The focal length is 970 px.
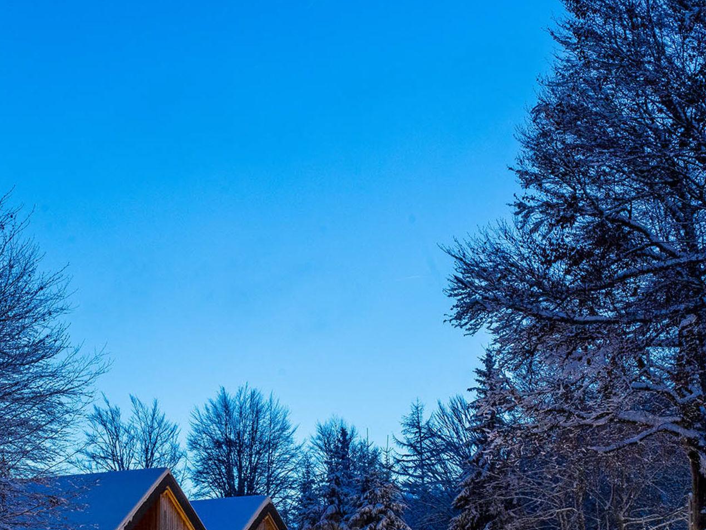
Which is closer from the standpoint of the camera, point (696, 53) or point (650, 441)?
point (696, 53)

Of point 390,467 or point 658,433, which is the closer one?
point 658,433

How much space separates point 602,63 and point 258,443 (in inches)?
1853

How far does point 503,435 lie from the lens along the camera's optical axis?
15.3m

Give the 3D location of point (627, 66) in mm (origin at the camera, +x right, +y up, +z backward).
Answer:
(3341, 2409, -12260)

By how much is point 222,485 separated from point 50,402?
138ft

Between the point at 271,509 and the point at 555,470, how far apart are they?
15.9m

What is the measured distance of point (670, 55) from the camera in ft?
40.8

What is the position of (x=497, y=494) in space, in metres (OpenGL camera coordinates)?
(4.64, -7.37, -31.11)

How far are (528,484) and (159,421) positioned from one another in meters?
29.6

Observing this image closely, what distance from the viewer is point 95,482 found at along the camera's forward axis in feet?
57.2

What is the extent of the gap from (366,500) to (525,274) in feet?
106

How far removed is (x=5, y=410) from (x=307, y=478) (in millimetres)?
41222

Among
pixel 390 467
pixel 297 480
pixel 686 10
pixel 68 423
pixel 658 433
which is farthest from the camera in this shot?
pixel 297 480

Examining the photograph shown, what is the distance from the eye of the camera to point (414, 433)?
184ft

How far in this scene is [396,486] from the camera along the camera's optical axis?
44360 mm

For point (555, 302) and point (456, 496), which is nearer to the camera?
point (555, 302)

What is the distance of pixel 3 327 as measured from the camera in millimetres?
13704

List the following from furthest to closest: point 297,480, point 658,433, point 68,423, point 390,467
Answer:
point 297,480 → point 390,467 → point 658,433 → point 68,423

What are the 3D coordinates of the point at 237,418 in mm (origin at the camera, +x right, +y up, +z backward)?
(-6925, -9219, -57887)

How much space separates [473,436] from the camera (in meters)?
46.1

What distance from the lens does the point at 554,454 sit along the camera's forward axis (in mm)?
17210

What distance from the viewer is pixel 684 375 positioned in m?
13.0
